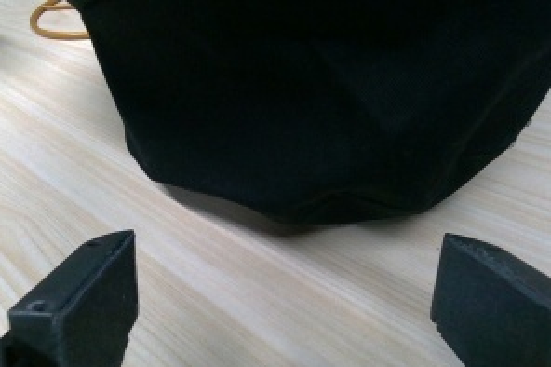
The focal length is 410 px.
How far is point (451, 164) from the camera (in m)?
0.139
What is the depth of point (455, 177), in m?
0.155
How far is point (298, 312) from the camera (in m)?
0.145
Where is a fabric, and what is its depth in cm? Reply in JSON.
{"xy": [321, 110], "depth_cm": 12.5}
